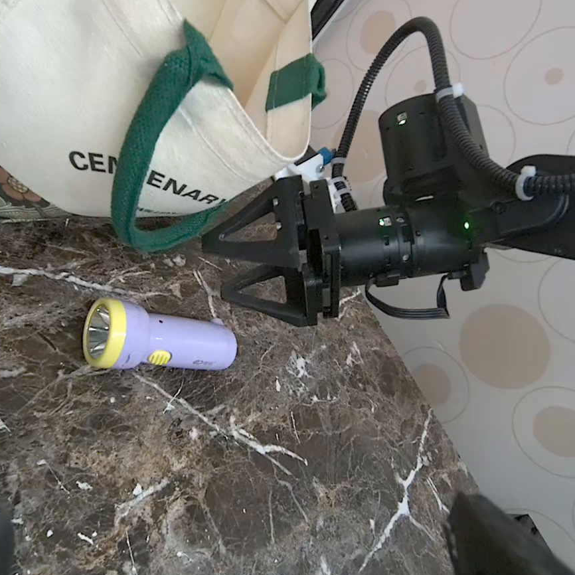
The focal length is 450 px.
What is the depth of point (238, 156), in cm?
24.1
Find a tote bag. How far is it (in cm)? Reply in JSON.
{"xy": [68, 64], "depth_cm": 22.4}
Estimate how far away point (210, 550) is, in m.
0.298
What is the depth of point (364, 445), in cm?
45.5
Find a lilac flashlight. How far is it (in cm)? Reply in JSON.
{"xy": [161, 345], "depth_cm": 32.2}
